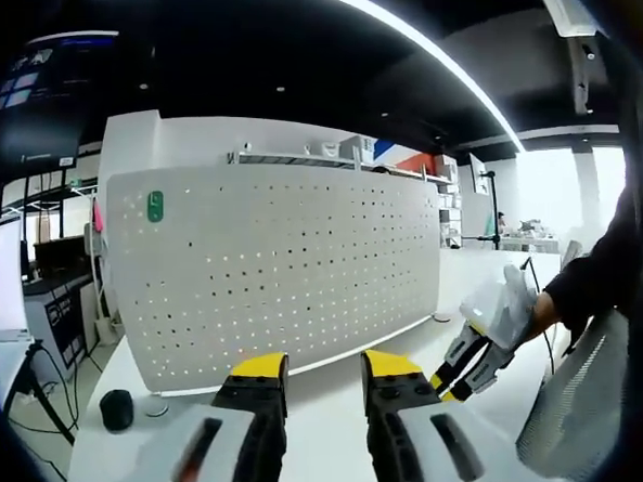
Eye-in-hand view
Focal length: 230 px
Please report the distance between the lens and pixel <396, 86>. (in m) 2.42 meters
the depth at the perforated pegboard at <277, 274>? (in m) 0.36 meters
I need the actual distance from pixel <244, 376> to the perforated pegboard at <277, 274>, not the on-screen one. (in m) 0.28 meters
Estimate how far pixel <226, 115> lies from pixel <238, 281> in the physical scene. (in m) 3.04 meters
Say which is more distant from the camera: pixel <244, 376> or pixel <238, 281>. Pixel <238, 281>
